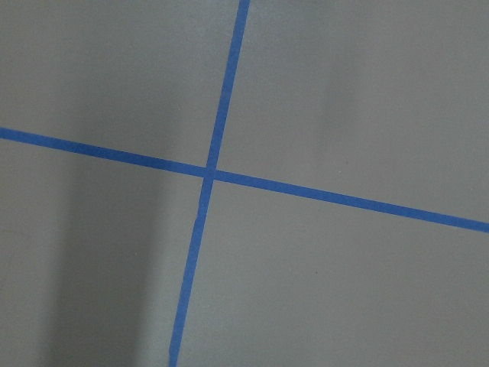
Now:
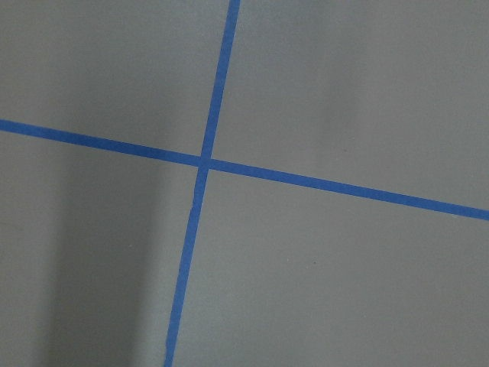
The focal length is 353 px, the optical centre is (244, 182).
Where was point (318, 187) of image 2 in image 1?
[321, 199]
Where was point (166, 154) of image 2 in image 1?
[172, 164]
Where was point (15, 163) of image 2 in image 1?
[24, 172]
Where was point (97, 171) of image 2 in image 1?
[104, 181]
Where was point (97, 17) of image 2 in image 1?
[106, 31]
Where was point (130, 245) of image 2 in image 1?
[135, 254]
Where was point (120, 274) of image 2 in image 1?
[125, 282]
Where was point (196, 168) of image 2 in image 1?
[201, 179]
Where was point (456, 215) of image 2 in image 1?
[456, 228]
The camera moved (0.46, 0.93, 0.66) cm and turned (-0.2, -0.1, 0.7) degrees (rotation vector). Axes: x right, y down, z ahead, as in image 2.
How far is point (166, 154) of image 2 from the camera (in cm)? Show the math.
Match in image 1: (172, 164)
Lens distortion: small
Without the rotation = (172, 164) rotated by (0.2, 0.1, -0.7) degrees = (172, 164)
Parallax in y = 164 - 154 = 10 px
Pixels from centre = 164 - 182 = -18 px
Depth = (focal length * move down - pixels from centre * move ahead) / parallax = (353 * 0.93 - (-18) * 0.66) / 10 = (328.29 - (-11.88)) / 10 = 340.17 / 10 = 34.0 cm
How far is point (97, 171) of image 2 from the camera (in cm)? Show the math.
Match in image 1: (104, 181)
Lens distortion: small
Without the rotation = (104, 181) rotated by (0.2, 0.1, -0.7) degrees = (105, 181)
Parallax in y = 181 - 171 = 10 px
Pixels from centre = 181 - 182 = -1 px
Depth = (focal length * move down - pixels from centre * move ahead) / parallax = (353 * 0.93 - (-1) * 0.66) / 10 = (328.29 - (-0.66)) / 10 = 328.95 / 10 = 32.9 cm
